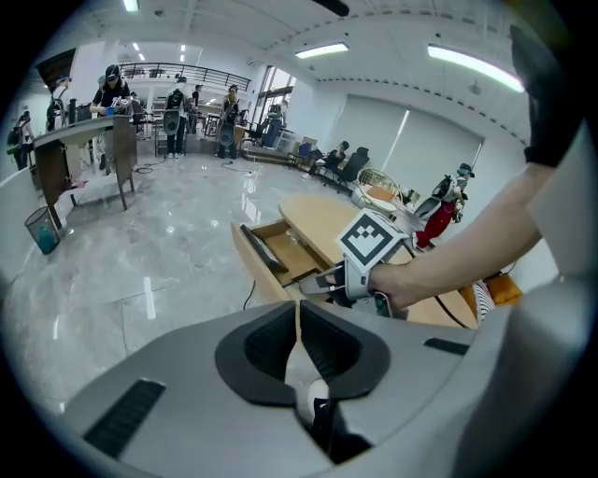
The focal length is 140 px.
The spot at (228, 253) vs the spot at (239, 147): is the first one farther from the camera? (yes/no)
No
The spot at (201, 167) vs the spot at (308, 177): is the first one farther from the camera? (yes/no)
No
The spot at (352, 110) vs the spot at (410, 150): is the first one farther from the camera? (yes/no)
Yes
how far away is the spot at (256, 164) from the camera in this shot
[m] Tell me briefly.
2.77 meters from the camera.
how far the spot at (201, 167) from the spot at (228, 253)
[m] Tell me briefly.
They're about 1.87 meters apart.
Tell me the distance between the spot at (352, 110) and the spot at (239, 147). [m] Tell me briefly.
That's roughly 3.05 meters.
